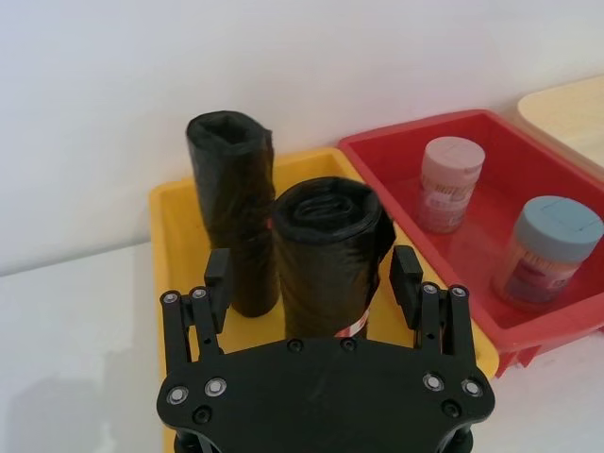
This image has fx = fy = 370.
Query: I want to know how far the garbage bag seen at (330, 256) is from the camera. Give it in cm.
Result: 15.1cm, roughly.
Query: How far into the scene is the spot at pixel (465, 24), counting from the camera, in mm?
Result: It's 349mm away.
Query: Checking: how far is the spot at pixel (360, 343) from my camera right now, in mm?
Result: The camera is 119mm from the spot at pixel (360, 343).
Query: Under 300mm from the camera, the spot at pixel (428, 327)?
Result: yep
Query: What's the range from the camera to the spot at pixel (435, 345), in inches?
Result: I'd say 5.2in.
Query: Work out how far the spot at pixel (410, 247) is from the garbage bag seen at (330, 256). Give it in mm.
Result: roughly 43mm
